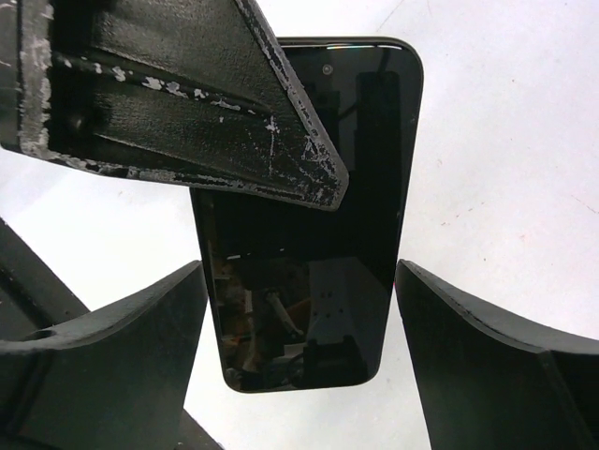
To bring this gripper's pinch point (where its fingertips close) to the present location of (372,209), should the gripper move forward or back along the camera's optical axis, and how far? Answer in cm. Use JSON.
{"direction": "back", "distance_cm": 2.5}

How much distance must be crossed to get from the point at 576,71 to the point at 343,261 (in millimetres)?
429

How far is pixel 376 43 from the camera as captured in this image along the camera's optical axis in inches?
3.98

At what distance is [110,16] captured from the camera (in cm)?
8.4

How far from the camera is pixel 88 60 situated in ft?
0.272

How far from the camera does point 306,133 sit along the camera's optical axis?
0.337 ft

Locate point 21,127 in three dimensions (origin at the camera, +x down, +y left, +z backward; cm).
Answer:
(-2.2, 6.2, -7.9)

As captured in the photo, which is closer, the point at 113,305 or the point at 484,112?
the point at 113,305

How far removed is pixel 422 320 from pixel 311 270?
4.2 cm

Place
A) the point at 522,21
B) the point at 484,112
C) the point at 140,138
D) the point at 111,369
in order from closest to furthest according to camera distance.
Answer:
the point at 111,369 < the point at 140,138 < the point at 484,112 < the point at 522,21

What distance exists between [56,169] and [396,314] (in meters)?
0.370

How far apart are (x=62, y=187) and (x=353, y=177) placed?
364mm

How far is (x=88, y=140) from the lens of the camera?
0.294ft

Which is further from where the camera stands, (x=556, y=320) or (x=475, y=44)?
(x=475, y=44)

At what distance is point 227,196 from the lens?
120 millimetres

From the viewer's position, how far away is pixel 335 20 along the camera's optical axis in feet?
1.370

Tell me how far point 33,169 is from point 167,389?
1.235 ft

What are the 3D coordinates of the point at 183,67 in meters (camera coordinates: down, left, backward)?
(-0.040, 0.030, -0.090)

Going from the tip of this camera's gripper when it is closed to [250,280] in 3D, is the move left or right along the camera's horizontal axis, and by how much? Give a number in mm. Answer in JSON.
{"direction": "left", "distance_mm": 19}

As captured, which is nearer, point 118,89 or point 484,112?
point 118,89

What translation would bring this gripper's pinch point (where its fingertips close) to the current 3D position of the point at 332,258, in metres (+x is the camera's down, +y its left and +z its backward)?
(-0.006, -0.012, 0.016)

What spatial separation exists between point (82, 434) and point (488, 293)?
1.127 feet

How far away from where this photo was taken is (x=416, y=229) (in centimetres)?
35.4

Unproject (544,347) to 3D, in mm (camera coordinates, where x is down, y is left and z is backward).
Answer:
(21, -43, -65)

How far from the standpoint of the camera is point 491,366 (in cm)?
7.3

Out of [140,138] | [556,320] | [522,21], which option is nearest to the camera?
[140,138]

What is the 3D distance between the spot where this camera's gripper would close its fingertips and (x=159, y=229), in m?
0.251
